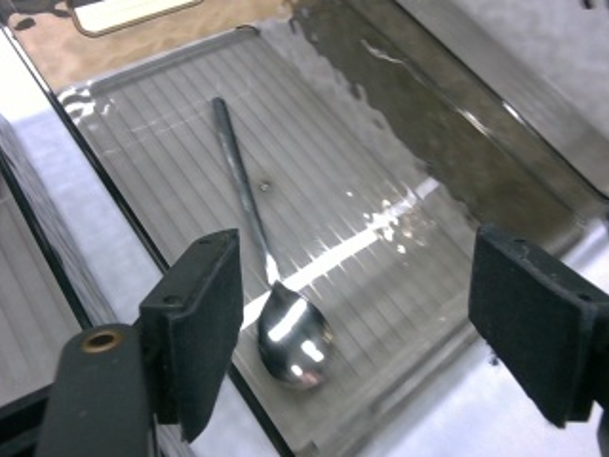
Q1. Who's closer to the camera, pixel (362, 132) or the metal spoon at (278, 303)?
A1. The metal spoon at (278, 303) is nearer the lens.

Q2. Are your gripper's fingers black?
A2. Yes, your gripper's fingers are black.

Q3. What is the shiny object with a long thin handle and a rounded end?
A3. A metal spoon.

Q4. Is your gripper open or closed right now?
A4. It's open.

